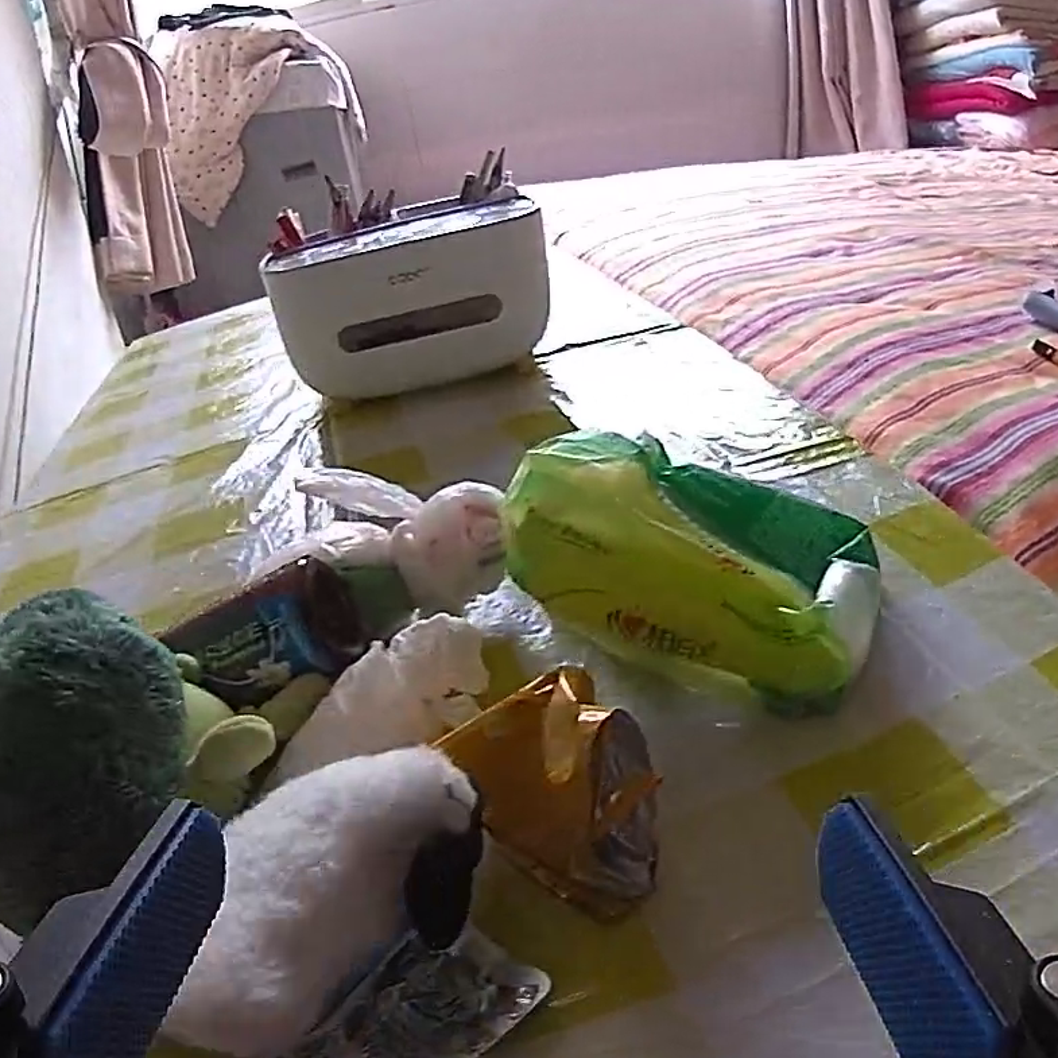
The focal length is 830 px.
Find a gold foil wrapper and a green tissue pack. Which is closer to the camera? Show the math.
Gold foil wrapper: pixel (568, 790), depth: about 21.4 cm
Green tissue pack: pixel (689, 572), depth: about 25.9 cm
Comparison: 21.4 < 25.9
Closer: gold foil wrapper
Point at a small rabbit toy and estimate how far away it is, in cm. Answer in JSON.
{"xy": [446, 538], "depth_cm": 31.3}
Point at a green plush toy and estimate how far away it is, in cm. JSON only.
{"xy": [61, 747], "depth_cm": 18.7}
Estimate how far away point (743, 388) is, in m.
0.512
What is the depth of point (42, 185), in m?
1.188
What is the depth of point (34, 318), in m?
1.075
